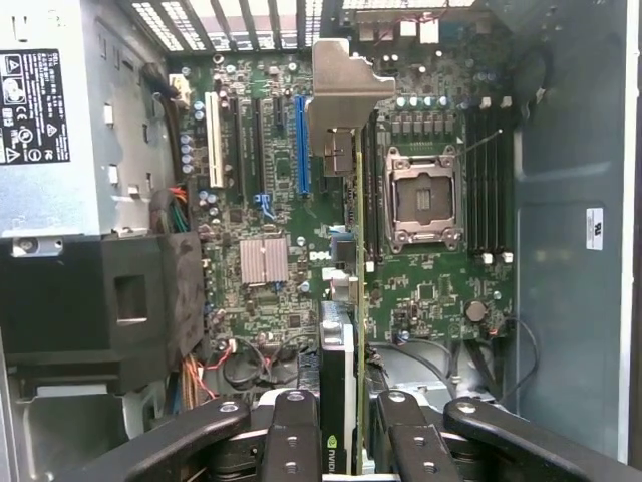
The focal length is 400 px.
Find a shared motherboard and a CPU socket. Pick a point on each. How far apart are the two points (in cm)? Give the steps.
Shared motherboard: at (273, 220), depth ~ 38.2 cm
CPU socket: at (422, 188), depth ~ 38.3 cm
Offset across the image ~ 14.8 cm
Depth offset = 38.3 - 38.2 = 0.1 cm
Straight-line distance = sqrt(offset across the image**2 + depth offset**2) = sqrt(14.8**2 + 0.1**2) = 14.8 cm
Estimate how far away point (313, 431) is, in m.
0.09
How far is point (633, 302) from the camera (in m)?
0.25
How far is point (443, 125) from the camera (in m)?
0.38
